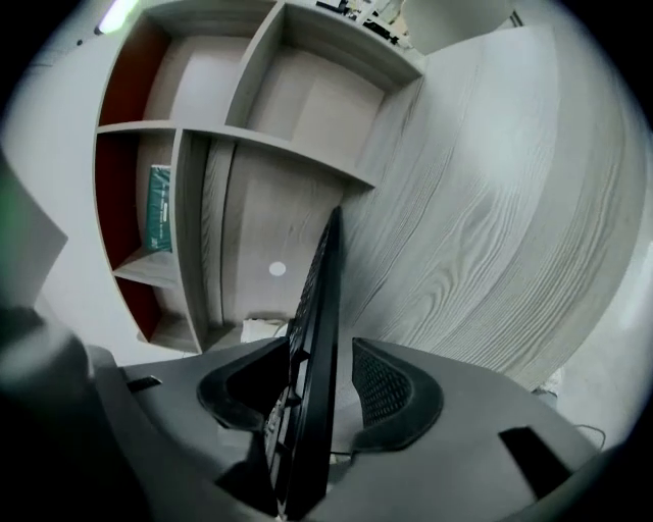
Which one is deeper in the image, the point at column 451, row 243 or the point at column 330, row 133?
the point at column 330, row 133
camera to the point at column 263, row 163 distance pls
No need to be exact. Don't use digits.
thirty centimetres
depth from camera for the point at column 225, row 261
No need to be exact. Don't use digits.
forty centimetres
Camera distance of the point at column 368, row 292? No need to be exact. Don't use digits.
twenty-five centimetres
The point at column 232, row 247 or the point at column 400, row 193: which one is farther away from the camera?
the point at column 232, row 247
Could you work out the distance between the point at column 330, row 133 and the point at column 451, row 243? No need to be exact. Don't use digits.
thirty-four centimetres
Next, the distance between the point at column 225, row 261 and the point at column 400, row 193. No need to be exact. Don't use digits.
forty-six centimetres
Work out how far the point at column 232, row 247 is from the point at column 263, row 163. No need to be exact. Don't use digits.
twenty-three centimetres
